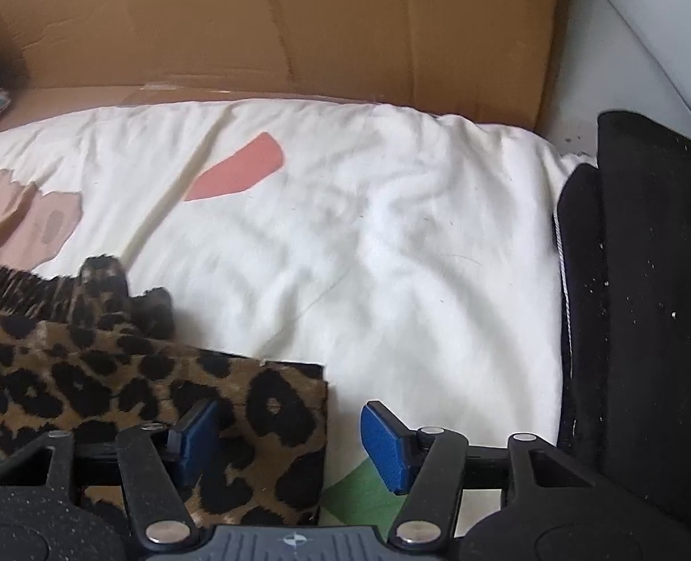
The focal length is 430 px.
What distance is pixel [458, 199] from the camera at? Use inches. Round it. 10 in
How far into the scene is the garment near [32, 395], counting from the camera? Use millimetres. 149 mm
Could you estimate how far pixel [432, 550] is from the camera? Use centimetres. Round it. 5 cm
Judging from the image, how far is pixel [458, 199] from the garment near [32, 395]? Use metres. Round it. 0.25 m
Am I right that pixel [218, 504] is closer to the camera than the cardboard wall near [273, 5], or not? Yes
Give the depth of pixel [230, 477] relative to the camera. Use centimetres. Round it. 14 cm
